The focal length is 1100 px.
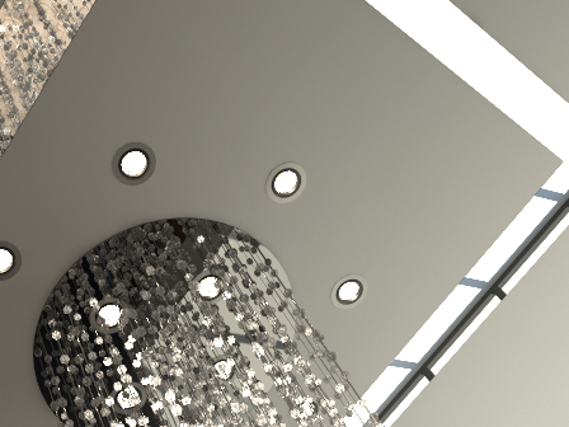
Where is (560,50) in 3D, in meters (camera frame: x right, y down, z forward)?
(1.20, -0.67, 5.33)

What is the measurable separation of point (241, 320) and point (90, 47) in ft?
4.01

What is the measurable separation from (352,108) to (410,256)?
86 centimetres

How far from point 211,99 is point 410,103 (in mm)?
923

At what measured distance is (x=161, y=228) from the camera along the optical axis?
16.4 ft

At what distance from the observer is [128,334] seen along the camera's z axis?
517 cm

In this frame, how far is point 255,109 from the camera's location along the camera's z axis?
16.1 ft

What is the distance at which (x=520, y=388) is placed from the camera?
6220mm

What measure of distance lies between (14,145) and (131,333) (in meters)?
0.90

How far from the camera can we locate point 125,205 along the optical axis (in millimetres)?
4889

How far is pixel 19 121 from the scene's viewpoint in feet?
15.0

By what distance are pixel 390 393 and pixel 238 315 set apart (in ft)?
4.50

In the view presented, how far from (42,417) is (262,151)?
64.2 inches

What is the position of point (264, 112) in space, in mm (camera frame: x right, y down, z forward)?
(-93, -410, 4939)

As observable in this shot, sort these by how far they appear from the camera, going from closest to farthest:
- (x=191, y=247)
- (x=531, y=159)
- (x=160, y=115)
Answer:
(x=160, y=115)
(x=191, y=247)
(x=531, y=159)

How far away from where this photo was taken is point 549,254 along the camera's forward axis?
585 centimetres

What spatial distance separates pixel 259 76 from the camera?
191 inches

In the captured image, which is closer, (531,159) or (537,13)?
(537,13)

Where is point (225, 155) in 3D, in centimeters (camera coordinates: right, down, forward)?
(-26, -24, 496)

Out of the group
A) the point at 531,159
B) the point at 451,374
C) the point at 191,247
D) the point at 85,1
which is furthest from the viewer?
the point at 451,374

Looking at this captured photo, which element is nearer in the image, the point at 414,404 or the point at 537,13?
the point at 537,13

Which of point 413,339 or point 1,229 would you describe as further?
point 413,339

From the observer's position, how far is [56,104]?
459 cm
